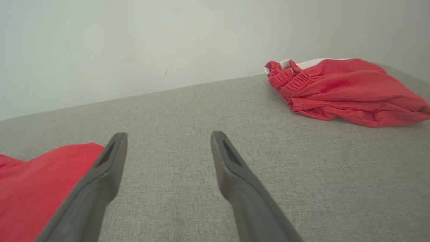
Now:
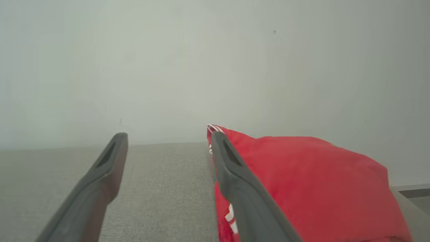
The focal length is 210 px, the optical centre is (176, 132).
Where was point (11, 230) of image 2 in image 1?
[107, 138]
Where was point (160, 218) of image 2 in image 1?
[219, 118]
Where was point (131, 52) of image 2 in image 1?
[169, 3]
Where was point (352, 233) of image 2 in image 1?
[389, 100]
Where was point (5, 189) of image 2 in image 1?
[92, 120]
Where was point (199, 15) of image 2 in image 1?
out of view
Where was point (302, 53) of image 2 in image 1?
out of view
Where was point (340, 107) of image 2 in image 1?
[384, 27]
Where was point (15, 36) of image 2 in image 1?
[68, 6]
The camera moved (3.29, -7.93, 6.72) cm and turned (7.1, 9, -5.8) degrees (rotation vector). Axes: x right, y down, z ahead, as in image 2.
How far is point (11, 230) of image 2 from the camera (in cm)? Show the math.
Match in image 1: (107, 138)
Lens distortion: too large to triangulate
Depth ≈ 23.8 cm
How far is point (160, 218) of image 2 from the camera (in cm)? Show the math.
Match in image 1: (219, 118)
Lens distortion: small
Without the rotation = (219, 118) rotated by (-7.1, -9, 5.8) degrees = (185, 147)
Shift in y = 147 - 218 = -71 px
Pixels from centre = 147 - 132 = 15 px
Depth = (focal length * move down - pixels from centre * move ahead) / shift = (210 * (-7.93) - 15 * 6.72) / (-71) = (-1665.3 - 100.8) / (-71) = -1766.1 / (-71) = 24.9 cm
